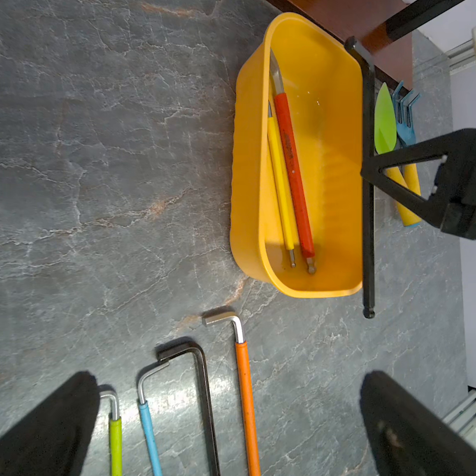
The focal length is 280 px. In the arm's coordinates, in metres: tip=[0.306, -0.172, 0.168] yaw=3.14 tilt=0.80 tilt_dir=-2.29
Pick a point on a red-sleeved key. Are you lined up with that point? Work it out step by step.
Red-sleeved key: at (295, 177)
Where the gripper would land if it went straight down: (118, 315)
Error right in the picture ≈ 0.180 m
Error up in the picture ≈ 0.126 m
Picture right, in the arm's axes = (cos(yaw), sin(yaw)) = (cos(3.14), sin(3.14)) = (-1.000, 0.002)
Picture up, in the arm's axes = (-sin(yaw), cos(yaw)) = (-0.002, -1.000)
Move = error right × picture right + error up × picture up = 0.180 × (-1.000, 0.002) + 0.126 × (-0.002, -1.000) = (-0.180, -0.126) m
New position = tip + move = (0.306, -0.172) + (-0.180, -0.126) = (0.126, -0.298) m
Length of the move = √((-0.180)² + (-0.126)²) = 0.220 m
Lined up (within 0.02 m)? 0.220 ≥ 0.02, so no
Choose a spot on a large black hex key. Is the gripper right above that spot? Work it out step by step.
Large black hex key: at (369, 224)
Where the gripper would land if it went straight down: (118, 315)
Error right in the picture ≈ 0.180 m
Error up in the picture ≈ 0.068 m
Picture right, in the arm's axes = (cos(yaw), sin(yaw)) = (cos(3.14), sin(3.14)) = (-1.000, 0.002)
Picture up, in the arm's axes = (-sin(yaw), cos(yaw)) = (-0.002, -1.000)
Move = error right × picture right + error up × picture up = 0.180 × (-1.000, 0.002) + 0.068 × (-0.002, -1.000) = (-0.180, -0.068) m
New position = tip + move = (0.306, -0.172) + (-0.180, -0.068) = (0.126, -0.240) m
Length of the move = √((-0.180)² + (-0.068)²) = 0.192 m
Lined up (within 0.02 m)? 0.192 ≥ 0.02, so no
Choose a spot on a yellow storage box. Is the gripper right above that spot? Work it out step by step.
Yellow storage box: at (247, 177)
Where the gripper would land if it went straight down: (118, 315)
Error right in the picture ≈ 0.095 m
Error up in the picture ≈ 0.108 m
Picture right, in the arm's axes = (cos(yaw), sin(yaw)) = (cos(3.14), sin(3.14)) = (-1.000, 0.002)
Picture up, in the arm's axes = (-sin(yaw), cos(yaw)) = (-0.002, -1.000)
Move = error right × picture right + error up × picture up = 0.095 × (-1.000, 0.002) + 0.108 × (-0.002, -1.000) = (-0.095, -0.108) m
New position = tip + move = (0.306, -0.172) + (-0.095, -0.108) = (0.211, -0.280) m
Length of the move = √((-0.095)² + (-0.108)²) = 0.144 m
Lined up (within 0.02 m)? 0.144 ≥ 0.02, so no
